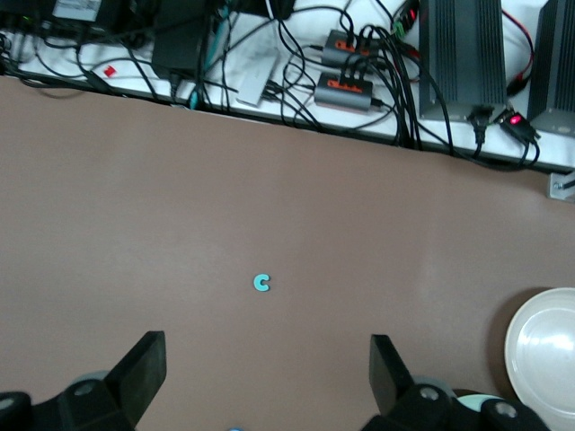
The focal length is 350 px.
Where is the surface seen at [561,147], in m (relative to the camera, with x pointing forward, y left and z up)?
(0.577, -0.454, 0.120)

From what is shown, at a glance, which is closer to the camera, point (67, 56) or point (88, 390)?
point (88, 390)

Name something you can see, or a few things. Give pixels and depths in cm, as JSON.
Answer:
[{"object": "empty pale pink plate", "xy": [543, 345], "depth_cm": 49.0}]

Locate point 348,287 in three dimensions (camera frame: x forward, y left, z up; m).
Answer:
(0.518, -0.086, -0.102)

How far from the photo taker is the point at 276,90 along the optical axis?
60.4cm

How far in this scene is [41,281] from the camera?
52.6 centimetres

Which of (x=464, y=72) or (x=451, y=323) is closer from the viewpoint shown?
(x=451, y=323)

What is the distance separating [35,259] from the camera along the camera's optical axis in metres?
0.534

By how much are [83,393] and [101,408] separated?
1.2 centimetres

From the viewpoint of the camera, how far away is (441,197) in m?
0.547

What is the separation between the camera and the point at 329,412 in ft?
1.574

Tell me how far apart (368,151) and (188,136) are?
299 mm

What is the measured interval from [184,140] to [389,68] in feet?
1.185

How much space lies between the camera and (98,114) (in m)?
0.589

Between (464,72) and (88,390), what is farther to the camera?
(464,72)

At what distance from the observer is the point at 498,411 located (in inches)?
3.74

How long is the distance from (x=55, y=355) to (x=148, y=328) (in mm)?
139

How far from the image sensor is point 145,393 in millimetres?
128
